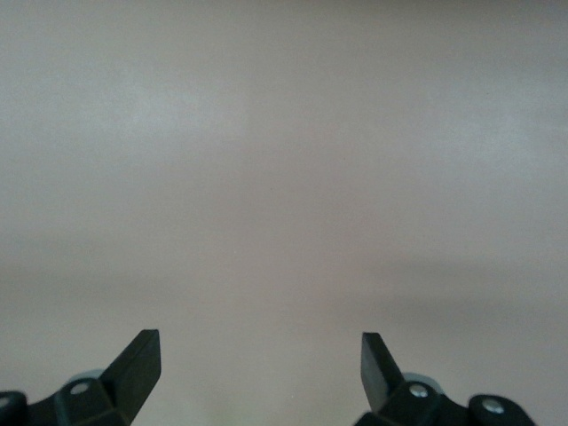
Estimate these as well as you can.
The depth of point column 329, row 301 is 23 inches.
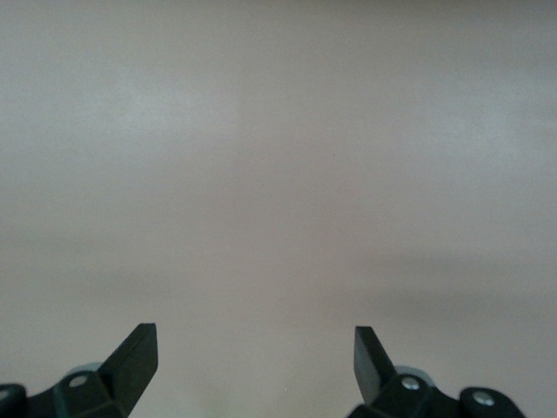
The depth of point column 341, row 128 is 22 inches.
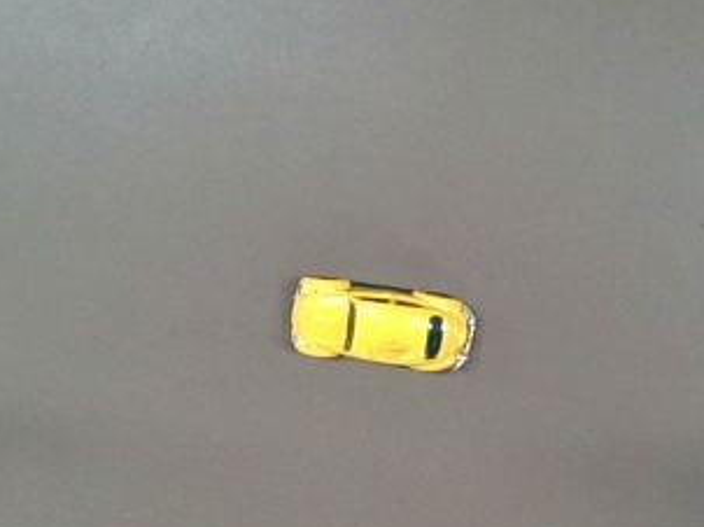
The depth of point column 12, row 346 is 23 inches.
